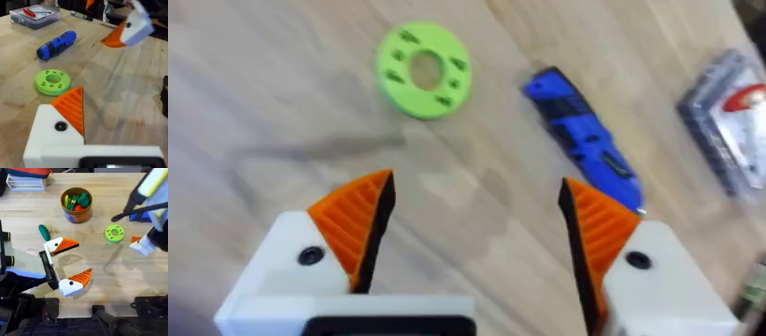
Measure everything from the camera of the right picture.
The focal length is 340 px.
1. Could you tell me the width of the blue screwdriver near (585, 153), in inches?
2.0 in.
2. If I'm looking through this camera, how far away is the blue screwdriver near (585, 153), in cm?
37.8 cm.
